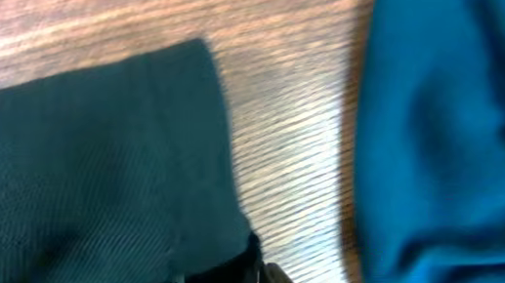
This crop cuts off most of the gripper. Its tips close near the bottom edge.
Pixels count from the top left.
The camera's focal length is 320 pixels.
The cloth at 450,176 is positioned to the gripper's right.
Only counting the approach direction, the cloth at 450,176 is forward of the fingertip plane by two centimetres.
